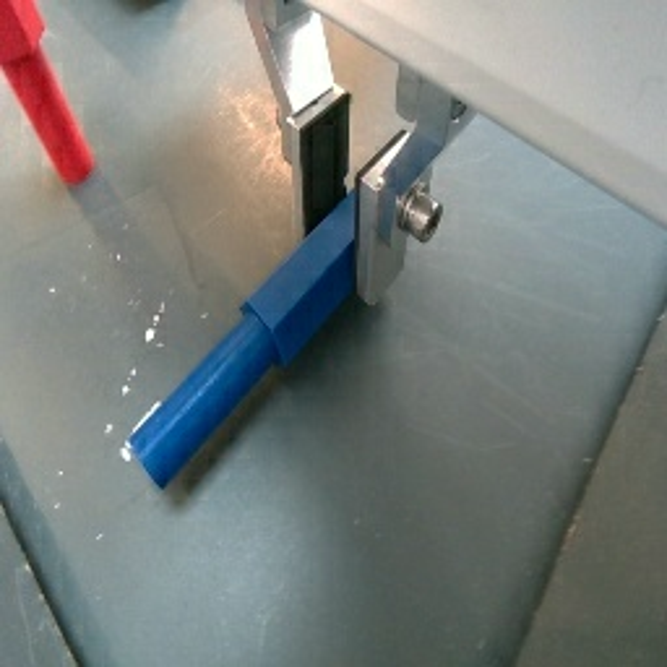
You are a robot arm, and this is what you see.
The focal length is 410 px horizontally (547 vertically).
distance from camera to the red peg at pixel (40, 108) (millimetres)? Depth: 154 mm.
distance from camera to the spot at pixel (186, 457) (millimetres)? Depth: 129 mm.
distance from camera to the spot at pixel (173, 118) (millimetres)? Depth: 196 mm.
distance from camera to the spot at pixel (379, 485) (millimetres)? Depth: 130 mm.
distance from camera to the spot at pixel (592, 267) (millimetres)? Depth: 165 mm.
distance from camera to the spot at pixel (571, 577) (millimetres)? Depth: 111 mm.
